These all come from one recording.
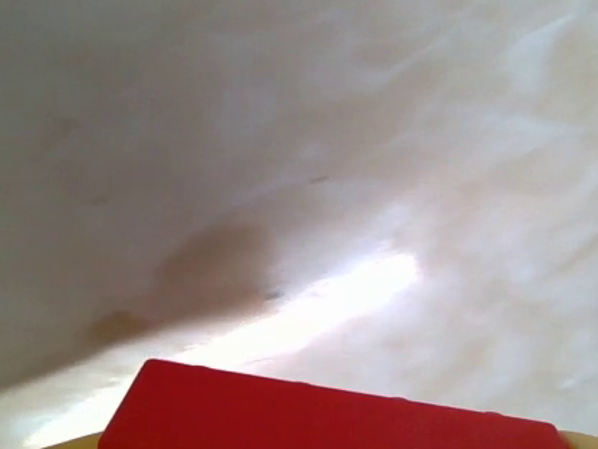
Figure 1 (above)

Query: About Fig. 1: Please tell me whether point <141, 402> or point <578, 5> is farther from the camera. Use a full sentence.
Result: As for point <141, 402> and point <578, 5>, the farther away is point <578, 5>.
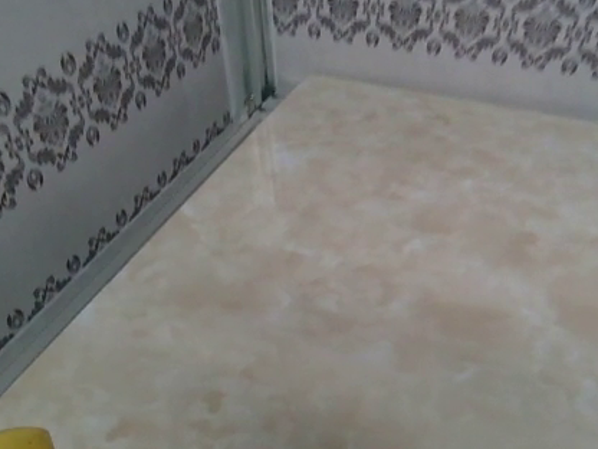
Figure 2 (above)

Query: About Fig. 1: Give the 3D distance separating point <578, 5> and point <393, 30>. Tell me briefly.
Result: Straight-line distance, point <578, 5> to point <393, 30>: 0.053 metres.
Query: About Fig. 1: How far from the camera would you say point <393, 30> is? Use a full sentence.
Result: Measured from the camera, point <393, 30> is 0.117 metres away.
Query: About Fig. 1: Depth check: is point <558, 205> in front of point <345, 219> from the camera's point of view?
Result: No.
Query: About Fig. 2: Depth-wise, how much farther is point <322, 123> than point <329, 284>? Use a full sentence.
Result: The depth gap between point <329, 284> and the farther point <322, 123> is 0.156 metres.
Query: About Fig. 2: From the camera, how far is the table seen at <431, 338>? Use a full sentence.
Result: The table seen at <431, 338> lies at roughly 0.319 metres from the camera.
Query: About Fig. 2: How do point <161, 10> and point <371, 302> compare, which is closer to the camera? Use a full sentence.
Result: Of the two, point <161, 10> and point <371, 302>, the one nearest the camera is point <371, 302>.
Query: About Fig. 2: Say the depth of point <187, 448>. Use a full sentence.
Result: The estimated depth of point <187, 448> from the camera is 0.278 metres.
